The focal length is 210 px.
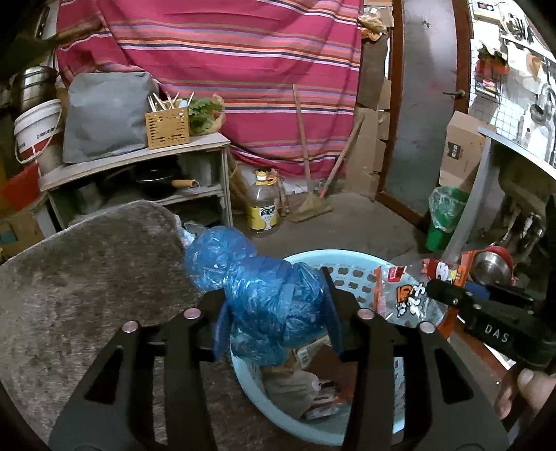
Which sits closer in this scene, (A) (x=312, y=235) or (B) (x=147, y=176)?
(B) (x=147, y=176)

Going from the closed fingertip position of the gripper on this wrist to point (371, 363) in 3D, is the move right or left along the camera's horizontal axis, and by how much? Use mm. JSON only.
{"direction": "right", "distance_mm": 28}

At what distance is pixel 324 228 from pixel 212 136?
2.624 feet

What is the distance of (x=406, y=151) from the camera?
1.236 meters

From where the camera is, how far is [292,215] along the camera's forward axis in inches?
50.90

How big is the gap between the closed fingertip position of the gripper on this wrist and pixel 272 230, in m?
1.059

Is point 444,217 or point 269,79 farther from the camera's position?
point 269,79

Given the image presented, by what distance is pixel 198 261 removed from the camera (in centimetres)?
13.1

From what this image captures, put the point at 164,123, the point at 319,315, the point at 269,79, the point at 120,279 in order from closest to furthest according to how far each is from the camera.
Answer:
the point at 319,315
the point at 120,279
the point at 164,123
the point at 269,79

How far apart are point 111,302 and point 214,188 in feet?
2.102

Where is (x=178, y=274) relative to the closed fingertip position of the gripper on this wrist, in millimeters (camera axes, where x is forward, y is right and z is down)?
(122, -130, 35)

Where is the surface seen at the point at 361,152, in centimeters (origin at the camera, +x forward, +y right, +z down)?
(149.1, 64.0, -52.4)

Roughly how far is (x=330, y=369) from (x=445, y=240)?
84.2 centimetres

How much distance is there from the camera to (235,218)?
3.941ft

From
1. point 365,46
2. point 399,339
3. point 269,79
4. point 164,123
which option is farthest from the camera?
point 365,46

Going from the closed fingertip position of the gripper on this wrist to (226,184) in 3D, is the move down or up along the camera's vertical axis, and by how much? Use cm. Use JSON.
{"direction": "up", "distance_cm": 17.1}

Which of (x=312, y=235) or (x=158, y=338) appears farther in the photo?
(x=312, y=235)

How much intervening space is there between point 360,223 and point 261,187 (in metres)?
0.676

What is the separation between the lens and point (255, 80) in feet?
3.134

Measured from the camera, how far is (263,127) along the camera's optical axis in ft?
3.714

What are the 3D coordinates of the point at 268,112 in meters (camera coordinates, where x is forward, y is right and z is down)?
(1.096, -0.055, -0.607)

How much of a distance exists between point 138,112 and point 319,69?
41.57 inches

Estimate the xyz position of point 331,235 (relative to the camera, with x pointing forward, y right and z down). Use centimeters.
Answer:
(118.8, 30.2, 8.0)

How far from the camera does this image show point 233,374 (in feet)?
0.492

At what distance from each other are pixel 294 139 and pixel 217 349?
1303 millimetres

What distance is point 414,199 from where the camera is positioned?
50.16 inches

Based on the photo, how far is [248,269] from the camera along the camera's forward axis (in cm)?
11.0
